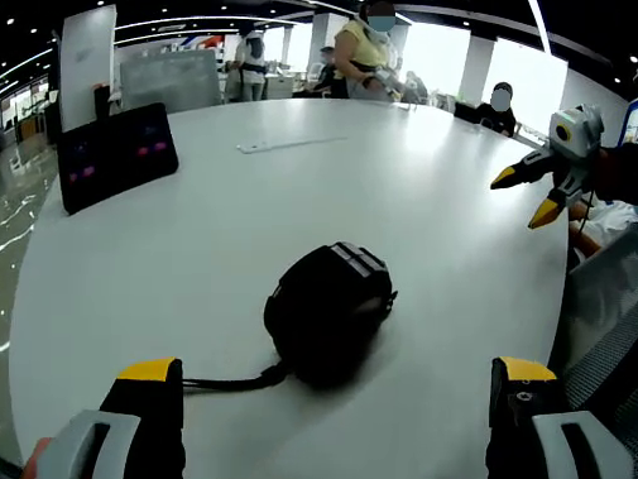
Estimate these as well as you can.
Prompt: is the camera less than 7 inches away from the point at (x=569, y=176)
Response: No

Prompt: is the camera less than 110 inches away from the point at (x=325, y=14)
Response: No

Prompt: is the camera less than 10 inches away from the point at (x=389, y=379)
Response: Yes

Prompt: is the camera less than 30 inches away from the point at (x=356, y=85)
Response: No

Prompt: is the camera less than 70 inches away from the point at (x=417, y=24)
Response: No

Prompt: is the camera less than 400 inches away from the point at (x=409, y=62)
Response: Yes

